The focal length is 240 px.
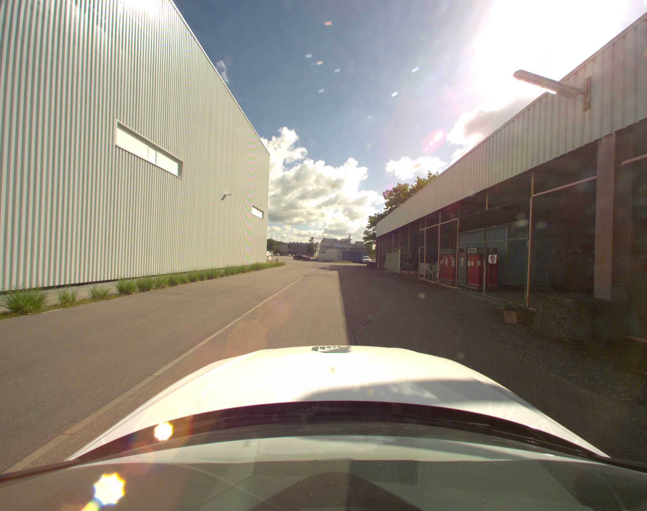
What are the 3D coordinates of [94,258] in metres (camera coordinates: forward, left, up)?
(9.14, 8.81, -0.16)

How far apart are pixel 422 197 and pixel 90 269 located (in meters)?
16.1

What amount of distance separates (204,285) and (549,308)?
38.5 ft

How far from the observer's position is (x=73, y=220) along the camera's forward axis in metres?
8.36

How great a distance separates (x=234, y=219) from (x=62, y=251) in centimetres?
1380

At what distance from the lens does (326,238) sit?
66504mm

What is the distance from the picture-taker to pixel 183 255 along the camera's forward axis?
47.3ft

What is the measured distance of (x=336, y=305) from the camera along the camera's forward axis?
743 cm

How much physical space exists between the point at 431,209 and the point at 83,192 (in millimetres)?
15139

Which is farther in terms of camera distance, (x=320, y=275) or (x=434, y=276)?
(x=320, y=275)

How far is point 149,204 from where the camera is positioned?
11.8 meters

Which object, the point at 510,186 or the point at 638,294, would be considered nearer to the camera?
the point at 638,294

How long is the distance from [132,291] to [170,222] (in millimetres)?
6542

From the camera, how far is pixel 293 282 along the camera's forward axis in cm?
1401

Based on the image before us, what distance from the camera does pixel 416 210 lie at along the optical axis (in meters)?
15.7

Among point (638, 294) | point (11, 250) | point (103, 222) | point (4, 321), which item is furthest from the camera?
point (103, 222)

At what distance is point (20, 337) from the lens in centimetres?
407

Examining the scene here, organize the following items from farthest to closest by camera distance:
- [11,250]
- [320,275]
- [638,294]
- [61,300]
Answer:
[320,275], [11,250], [61,300], [638,294]

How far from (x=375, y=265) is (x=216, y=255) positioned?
62.5 ft

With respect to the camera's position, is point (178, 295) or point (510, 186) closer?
point (178, 295)

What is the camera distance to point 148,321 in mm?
5399

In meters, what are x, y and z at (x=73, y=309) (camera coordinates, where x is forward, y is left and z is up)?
(5.95, 6.25, -1.35)

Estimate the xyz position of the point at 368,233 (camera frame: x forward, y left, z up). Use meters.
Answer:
(41.32, -6.88, 3.39)
